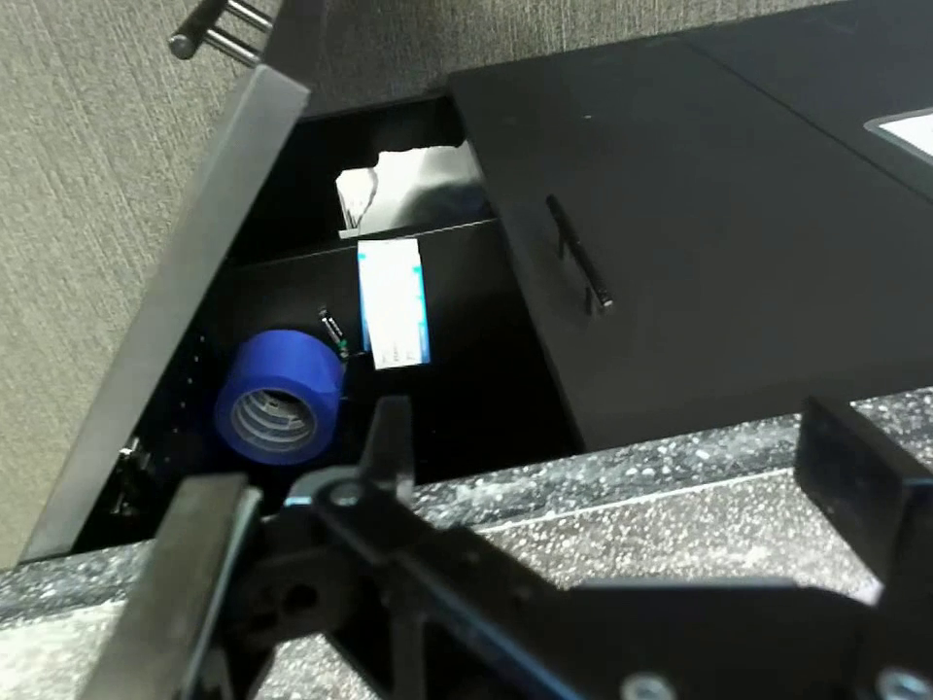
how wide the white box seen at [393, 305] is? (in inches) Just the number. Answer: 2.4
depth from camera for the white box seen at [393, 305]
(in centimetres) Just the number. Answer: 66.0
